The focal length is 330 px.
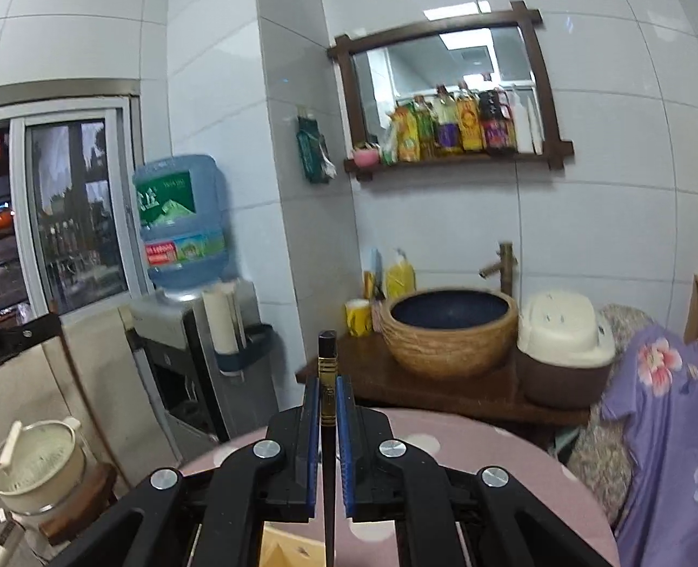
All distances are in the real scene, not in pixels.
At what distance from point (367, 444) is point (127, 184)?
1.211m

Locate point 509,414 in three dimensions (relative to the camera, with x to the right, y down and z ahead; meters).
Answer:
(0.360, 0.284, 0.637)

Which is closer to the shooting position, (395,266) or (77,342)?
(77,342)

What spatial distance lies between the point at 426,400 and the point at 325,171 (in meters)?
0.690

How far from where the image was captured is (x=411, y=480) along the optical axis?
0.065 metres

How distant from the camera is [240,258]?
1011 millimetres

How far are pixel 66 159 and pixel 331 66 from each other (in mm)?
1008

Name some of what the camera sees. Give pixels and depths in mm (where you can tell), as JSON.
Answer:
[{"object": "rice cooker", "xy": [563, 356], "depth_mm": 538}, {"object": "pink dotted table", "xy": [513, 457], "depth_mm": 493}, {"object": "woven basin", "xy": [450, 330]}]

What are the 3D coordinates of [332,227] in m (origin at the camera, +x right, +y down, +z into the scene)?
(-0.053, -0.189, 1.107)

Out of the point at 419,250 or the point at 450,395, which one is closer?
the point at 450,395

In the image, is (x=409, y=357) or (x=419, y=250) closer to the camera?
(x=409, y=357)

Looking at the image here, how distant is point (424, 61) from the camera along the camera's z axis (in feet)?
3.071

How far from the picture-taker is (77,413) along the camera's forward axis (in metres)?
0.723

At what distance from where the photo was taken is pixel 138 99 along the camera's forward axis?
897 mm

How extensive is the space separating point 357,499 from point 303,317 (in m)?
0.928

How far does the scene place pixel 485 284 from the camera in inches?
41.73

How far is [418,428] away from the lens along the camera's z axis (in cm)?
62.9

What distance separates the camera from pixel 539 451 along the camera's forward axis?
1.600ft
